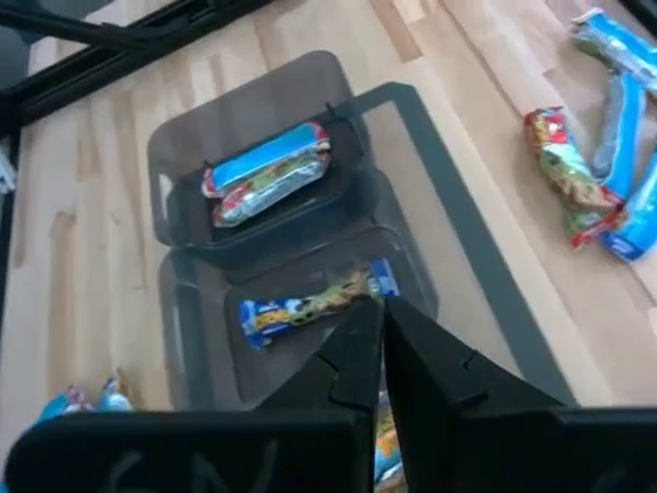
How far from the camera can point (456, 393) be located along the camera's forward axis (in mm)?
62

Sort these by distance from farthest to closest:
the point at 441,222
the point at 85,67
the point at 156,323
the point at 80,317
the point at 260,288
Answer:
1. the point at 85,67
2. the point at 80,317
3. the point at 156,323
4. the point at 260,288
5. the point at 441,222

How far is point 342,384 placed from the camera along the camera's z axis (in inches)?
2.54

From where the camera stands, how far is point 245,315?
37.0 centimetres

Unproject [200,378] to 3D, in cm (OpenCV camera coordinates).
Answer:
(-10.7, 11.1, 38.0)

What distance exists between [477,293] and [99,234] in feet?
1.360

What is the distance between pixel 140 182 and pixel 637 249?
0.497m

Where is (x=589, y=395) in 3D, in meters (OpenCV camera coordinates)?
(0.178, 0.101, 0.297)

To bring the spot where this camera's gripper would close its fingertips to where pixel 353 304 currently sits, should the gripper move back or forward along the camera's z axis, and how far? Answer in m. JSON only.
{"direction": "forward", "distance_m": 0.246}

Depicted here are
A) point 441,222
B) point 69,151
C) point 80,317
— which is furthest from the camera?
point 69,151

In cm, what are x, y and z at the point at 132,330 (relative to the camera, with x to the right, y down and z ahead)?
(-19.2, 8.2, 44.6)

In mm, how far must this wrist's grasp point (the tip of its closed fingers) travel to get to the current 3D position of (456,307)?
258

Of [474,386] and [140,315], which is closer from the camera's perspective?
[474,386]

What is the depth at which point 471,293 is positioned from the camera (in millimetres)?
350

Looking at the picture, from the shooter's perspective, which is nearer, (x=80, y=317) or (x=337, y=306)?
(x=337, y=306)

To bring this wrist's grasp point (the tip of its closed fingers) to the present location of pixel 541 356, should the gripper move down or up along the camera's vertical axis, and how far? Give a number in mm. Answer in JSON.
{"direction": "down", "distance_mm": 62}

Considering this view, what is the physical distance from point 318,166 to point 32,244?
14.74 inches

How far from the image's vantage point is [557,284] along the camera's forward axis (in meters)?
0.331

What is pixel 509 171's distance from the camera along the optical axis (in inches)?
14.96

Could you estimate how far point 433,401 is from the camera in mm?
68

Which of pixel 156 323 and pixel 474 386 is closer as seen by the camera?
pixel 474 386

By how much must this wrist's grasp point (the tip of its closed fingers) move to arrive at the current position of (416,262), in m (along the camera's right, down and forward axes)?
(0.059, -0.005, 0.264)

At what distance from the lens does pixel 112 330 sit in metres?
0.453

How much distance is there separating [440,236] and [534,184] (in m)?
0.090

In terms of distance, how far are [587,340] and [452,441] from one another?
11.93 inches

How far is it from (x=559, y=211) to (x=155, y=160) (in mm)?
359

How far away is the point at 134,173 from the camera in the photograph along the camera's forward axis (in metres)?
0.537
